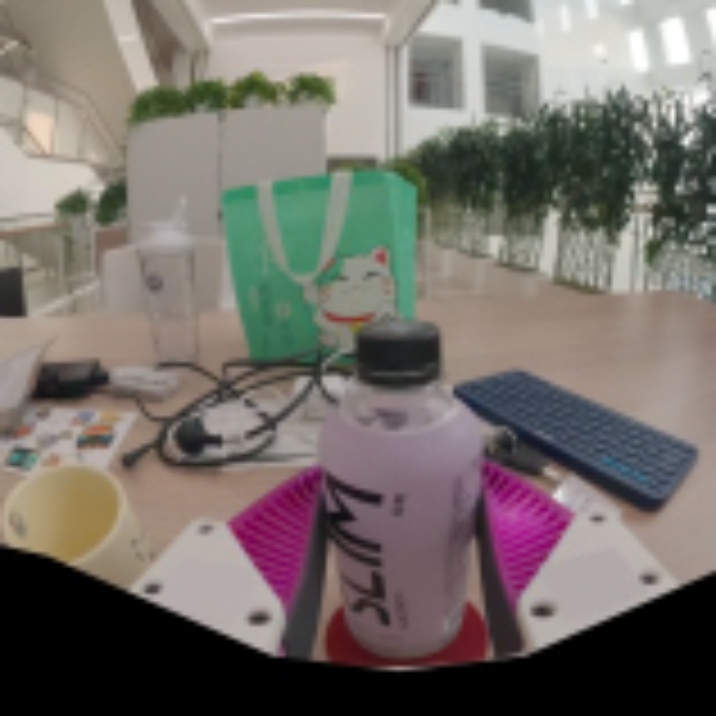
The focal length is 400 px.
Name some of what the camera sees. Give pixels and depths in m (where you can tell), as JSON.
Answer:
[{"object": "pale yellow round cup", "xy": [65, 514]}, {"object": "pink label bearing dark lettering", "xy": [396, 496], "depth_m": 0.106}, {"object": "flat dark rectangular keyboard", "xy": [577, 437], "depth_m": 0.329}]

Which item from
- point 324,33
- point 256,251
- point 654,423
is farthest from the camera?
point 324,33

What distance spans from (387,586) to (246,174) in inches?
114.83

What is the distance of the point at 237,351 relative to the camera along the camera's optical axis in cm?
62.5

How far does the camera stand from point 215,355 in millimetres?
601

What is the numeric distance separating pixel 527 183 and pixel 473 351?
304.6cm

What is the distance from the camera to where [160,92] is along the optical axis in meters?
2.312

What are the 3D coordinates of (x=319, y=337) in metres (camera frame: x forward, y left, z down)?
(0.542, 0.053, -0.027)

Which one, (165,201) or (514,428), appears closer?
(514,428)

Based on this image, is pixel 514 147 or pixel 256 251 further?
pixel 514 147

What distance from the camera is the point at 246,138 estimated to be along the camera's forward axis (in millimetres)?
2471

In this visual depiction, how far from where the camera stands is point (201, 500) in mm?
293

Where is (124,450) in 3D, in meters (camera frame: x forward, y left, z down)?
(0.349, 0.243, 0.103)

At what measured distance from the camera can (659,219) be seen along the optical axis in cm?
176.6

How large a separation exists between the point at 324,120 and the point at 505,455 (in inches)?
112.20

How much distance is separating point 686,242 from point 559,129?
4.568 ft

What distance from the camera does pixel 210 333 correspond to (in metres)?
0.716

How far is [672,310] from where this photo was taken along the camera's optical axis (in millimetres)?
800
